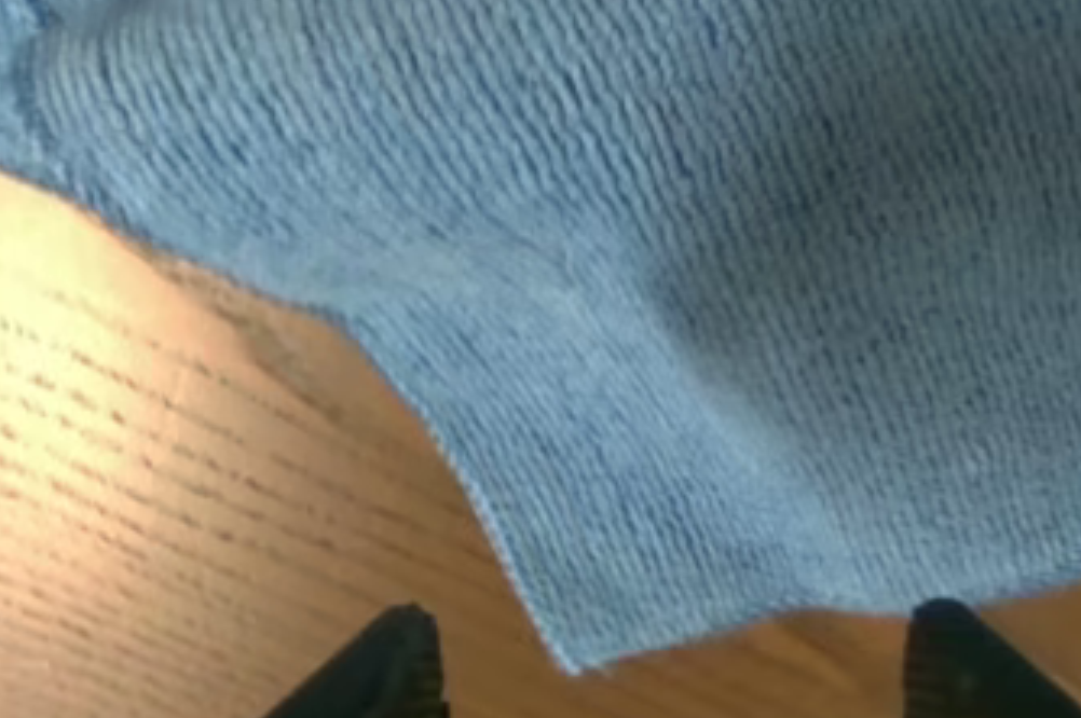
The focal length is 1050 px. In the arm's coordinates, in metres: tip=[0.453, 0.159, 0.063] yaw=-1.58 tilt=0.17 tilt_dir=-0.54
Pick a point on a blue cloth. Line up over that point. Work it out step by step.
Blue cloth: pixel (529, 46)
Going straight down, the gripper lands at: (624, 416)
Gap right in the image ≈ -0.011 m
Gap up in the image ≈ 0.054 m
Image right, in the arm's axes = (cos(yaw), sin(yaw)) = (cos(-1.58), sin(-1.58)) = (-0.009, -1.000)
Image up, in the arm's axes = (-sin(yaw), cos(yaw)) = (1.000, -0.009)
Move = gap right · image right + gap up · image up = -0.011 · (-0.009, -1.000) + 0.054 · (1.000, -0.009) = (0.054, 0.011) m
Target = tip + move = (0.453, 0.159) + (0.054, 0.011) = (0.507, 0.170) m
Length of the move = √(0.054² + 0.011²) = 0.055 m
Lined up already (within 0.02 m)? 0.055 ≥ 0.02, so no
